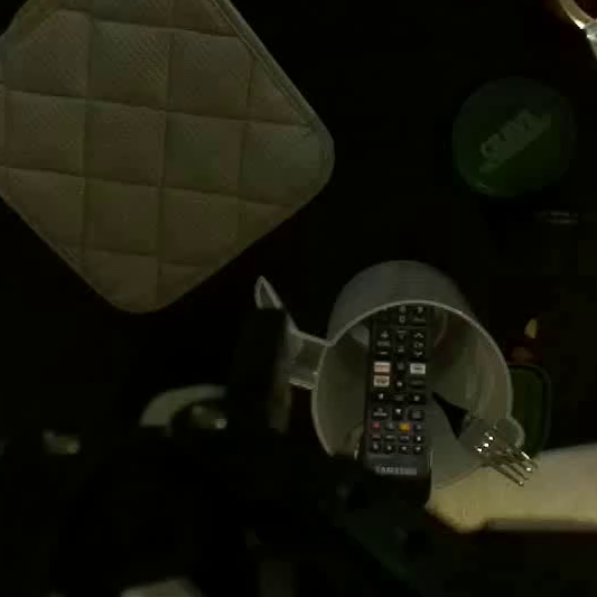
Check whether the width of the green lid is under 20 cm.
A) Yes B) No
A
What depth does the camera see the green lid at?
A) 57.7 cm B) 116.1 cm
A
